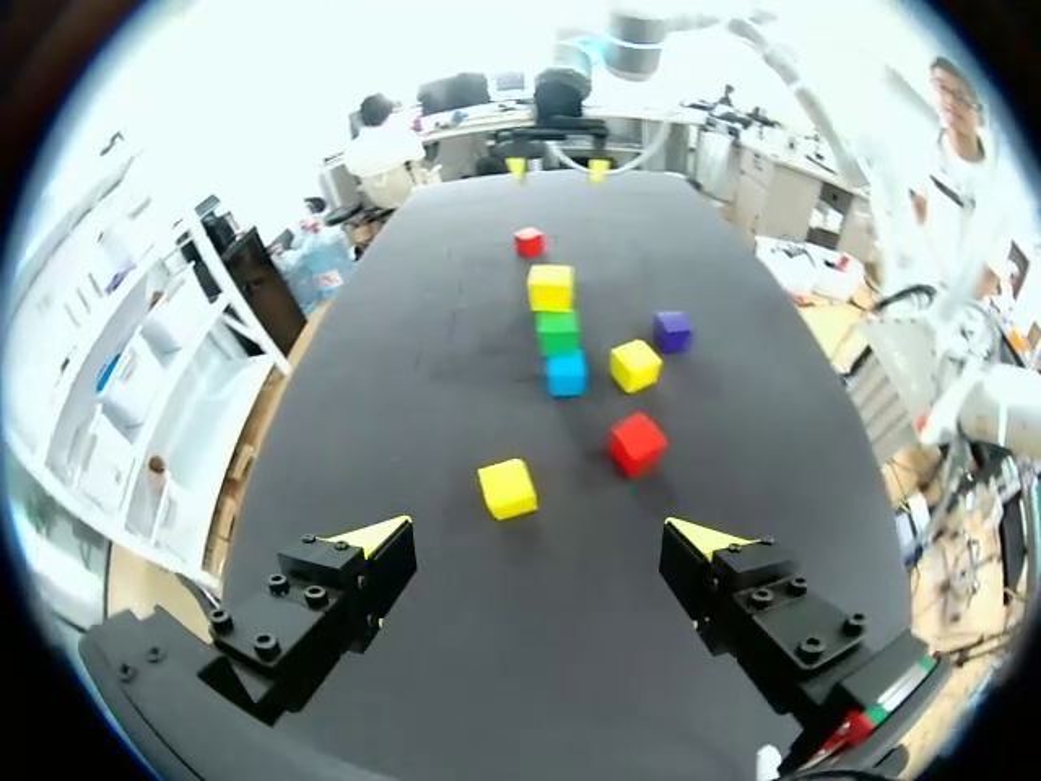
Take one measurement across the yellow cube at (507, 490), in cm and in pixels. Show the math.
Physical span ≈ 3.4 cm
Endpoints: (484, 497), (532, 483)
Apparent span = sqrt((532 - 484)^2 + (497 - 483)^2) = 50 px
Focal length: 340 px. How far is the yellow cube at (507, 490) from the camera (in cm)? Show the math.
Depth = focal length * physical span / apparent span = 340 * 3.4 / 50 = 23.1 cm
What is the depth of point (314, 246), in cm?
159.0
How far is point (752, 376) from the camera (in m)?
0.305
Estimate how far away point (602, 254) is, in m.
0.451
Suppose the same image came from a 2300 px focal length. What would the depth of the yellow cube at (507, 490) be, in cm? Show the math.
Depth = focal length * physical span / apparent span = 2300 * 3.4 / 50 = 156.4 cm
